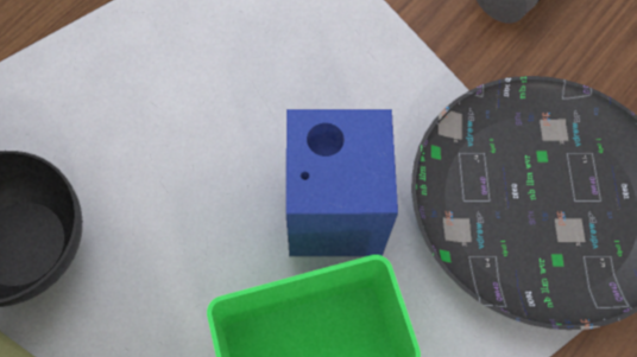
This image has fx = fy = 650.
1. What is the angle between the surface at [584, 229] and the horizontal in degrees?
0°.
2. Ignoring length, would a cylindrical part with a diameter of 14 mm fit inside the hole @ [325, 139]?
Yes.
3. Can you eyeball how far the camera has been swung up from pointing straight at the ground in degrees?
24°.
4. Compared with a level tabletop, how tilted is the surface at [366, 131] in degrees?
0°.
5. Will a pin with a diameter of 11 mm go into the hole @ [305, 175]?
No.
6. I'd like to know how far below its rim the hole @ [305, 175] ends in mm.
7 mm.
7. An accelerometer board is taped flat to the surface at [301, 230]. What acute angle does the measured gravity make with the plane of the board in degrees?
0°.
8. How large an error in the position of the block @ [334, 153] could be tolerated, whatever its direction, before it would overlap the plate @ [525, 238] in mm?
17 mm.
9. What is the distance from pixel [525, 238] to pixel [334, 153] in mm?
134 mm.
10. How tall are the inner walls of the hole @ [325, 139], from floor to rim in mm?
17 mm.
